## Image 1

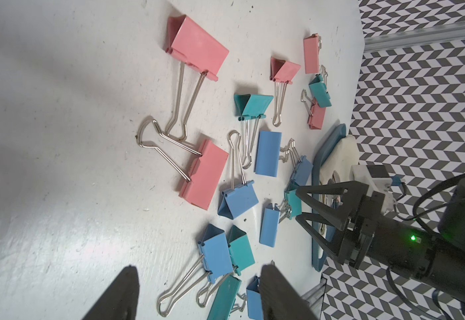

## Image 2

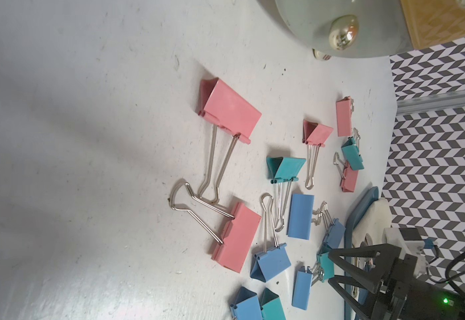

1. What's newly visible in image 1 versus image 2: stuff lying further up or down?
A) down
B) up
A) down
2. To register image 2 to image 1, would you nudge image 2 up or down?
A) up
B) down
A) up
